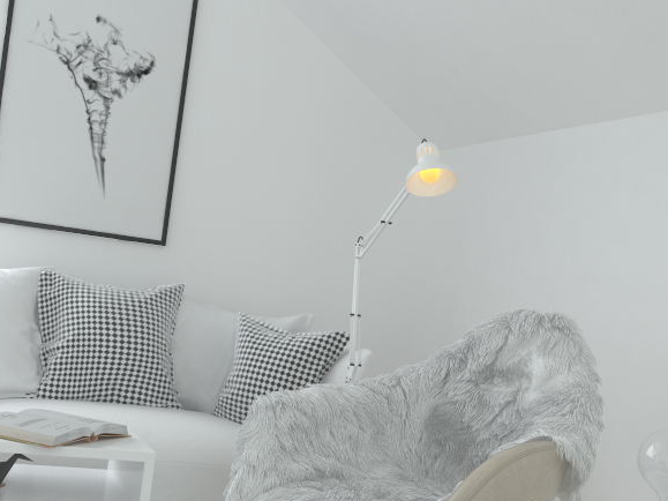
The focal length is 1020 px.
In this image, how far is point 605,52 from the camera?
312 cm

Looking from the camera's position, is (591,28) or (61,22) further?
(61,22)

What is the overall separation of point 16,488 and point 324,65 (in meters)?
2.53

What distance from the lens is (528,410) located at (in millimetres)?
2558

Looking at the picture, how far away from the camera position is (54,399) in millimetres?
3371

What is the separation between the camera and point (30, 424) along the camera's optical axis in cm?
232

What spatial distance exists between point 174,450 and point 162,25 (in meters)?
1.83

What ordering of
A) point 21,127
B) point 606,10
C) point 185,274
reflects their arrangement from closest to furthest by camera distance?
1. point 606,10
2. point 21,127
3. point 185,274

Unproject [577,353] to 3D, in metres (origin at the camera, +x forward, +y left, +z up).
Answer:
(2.62, -0.62, -0.26)

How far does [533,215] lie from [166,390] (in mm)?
1469

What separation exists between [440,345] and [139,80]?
5.38ft

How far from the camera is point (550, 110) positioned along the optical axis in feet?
11.9

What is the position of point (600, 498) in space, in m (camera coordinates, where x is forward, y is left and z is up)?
(3.18, -0.83, -0.77)

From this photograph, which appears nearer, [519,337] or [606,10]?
[519,337]

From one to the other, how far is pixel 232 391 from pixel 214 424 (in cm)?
18

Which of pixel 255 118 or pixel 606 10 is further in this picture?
pixel 255 118

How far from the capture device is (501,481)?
2.08 metres

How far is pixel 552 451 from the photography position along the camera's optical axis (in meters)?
2.21

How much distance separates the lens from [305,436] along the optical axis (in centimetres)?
249

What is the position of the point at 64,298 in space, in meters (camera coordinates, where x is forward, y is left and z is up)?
(3.58, 0.95, -0.17)

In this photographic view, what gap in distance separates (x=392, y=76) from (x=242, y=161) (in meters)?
0.71

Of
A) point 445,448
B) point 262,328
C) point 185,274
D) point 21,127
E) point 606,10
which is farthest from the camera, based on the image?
point 185,274

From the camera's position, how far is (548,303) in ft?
11.8
